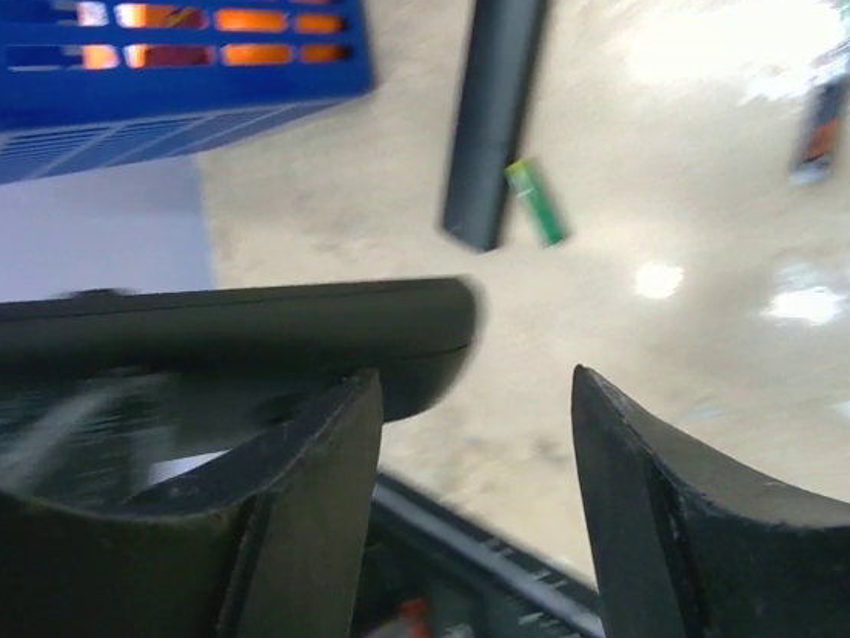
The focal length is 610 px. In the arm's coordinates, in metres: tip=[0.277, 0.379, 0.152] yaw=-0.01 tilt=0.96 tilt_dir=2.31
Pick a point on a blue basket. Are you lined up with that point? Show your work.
Blue basket: at (51, 117)
Spot straight below the gripper: (712, 297)
Gap right in the image ~ -0.177 m
Gap up in the image ~ 0.069 m
Image right, in the arm's axes = (cos(yaw), sin(yaw)) = (cos(-0.01), sin(-0.01)) = (1.000, -0.010)
Image up, in the arm's axes = (-sin(yaw), cos(yaw)) = (0.010, 1.000)
Move = gap right * image right + gap up * image up = -0.177 * (1.000, -0.010) + 0.069 * (0.010, 1.000) = (-0.176, 0.071) m
New position = tip + move = (0.277, 0.379) + (-0.176, 0.071) = (0.101, 0.450) m
Distance to move = sqrt((-0.176)**2 + 0.071**2) = 0.190 m
Lined up (within 0.02 m)? 0.190 >= 0.02, so no
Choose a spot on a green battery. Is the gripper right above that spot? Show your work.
Green battery: at (522, 174)
Spot straight below the gripper: (712, 297)
Gap right in the image ~ -0.088 m
Gap up in the image ~ 0.047 m
Image right, in the arm's axes = (cos(yaw), sin(yaw)) = (cos(-0.01), sin(-0.01)) = (1.000, -0.010)
Image up, in the arm's axes = (-sin(yaw), cos(yaw)) = (0.010, 1.000)
Move = gap right * image right + gap up * image up = -0.088 * (1.000, -0.010) + 0.047 * (0.010, 1.000) = (-0.088, 0.048) m
New position = tip + move = (0.277, 0.379) + (-0.088, 0.048) = (0.189, 0.427) m
Distance to move = sqrt((-0.088)**2 + 0.048**2) = 0.100 m
Lined up (within 0.02 m)? 0.100 >= 0.02, so no
